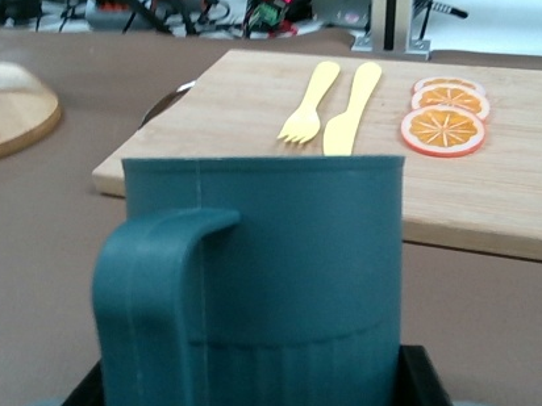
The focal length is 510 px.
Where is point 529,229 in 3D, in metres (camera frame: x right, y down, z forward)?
(0.138, 0.014, 0.265)

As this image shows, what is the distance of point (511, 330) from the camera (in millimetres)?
232

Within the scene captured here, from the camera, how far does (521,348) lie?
0.732ft

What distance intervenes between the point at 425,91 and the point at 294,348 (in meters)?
0.32

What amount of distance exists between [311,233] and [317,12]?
59.5 centimetres

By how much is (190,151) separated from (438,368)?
0.22 meters

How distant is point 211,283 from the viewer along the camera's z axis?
109mm

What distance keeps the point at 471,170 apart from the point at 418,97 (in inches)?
3.75

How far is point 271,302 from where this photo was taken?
10.9 cm

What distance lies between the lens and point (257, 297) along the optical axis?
0.11 metres

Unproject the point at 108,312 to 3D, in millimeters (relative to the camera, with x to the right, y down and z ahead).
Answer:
(-30, 20, 95)

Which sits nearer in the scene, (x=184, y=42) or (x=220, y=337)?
(x=220, y=337)

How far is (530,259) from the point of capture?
0.27 metres

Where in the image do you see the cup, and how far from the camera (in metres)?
(265, 315), 0.109 metres

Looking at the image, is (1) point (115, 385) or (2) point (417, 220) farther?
(2) point (417, 220)

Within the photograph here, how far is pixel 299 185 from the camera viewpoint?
10.6 cm

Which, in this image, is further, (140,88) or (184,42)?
(184,42)

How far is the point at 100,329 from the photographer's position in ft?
0.32
